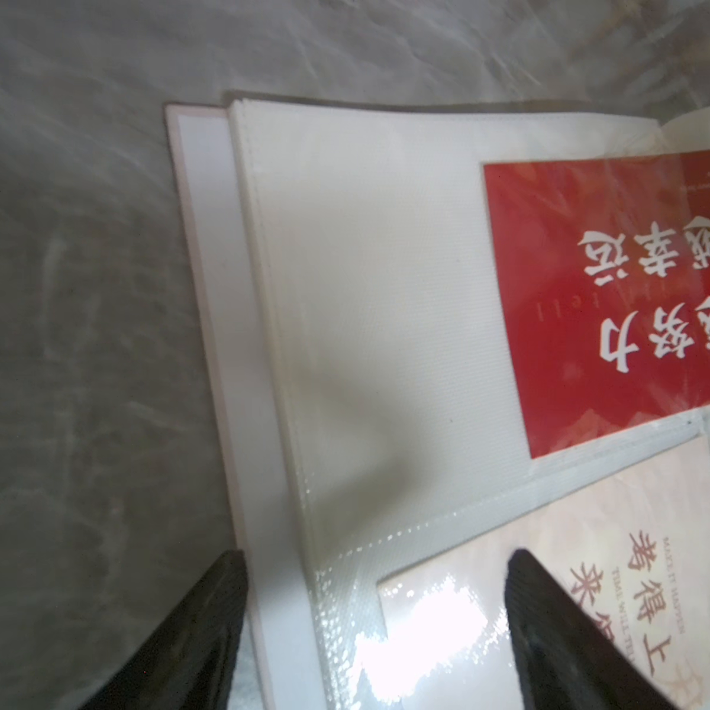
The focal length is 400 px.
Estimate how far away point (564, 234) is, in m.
0.142
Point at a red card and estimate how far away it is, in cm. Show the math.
Pixel: (646, 331)
Opposite edges: (631, 157), (681, 410)
Span in the image = √((681 − 631)² + (410 − 157)²) = 258 px
Actual span ≈ 9.5 cm
Distance from the camera = focal length × actual span ÷ span in the image = 400 × 9.5 ÷ 258 = 14.7 cm
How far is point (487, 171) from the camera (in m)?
0.136
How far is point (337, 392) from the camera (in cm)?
11.2
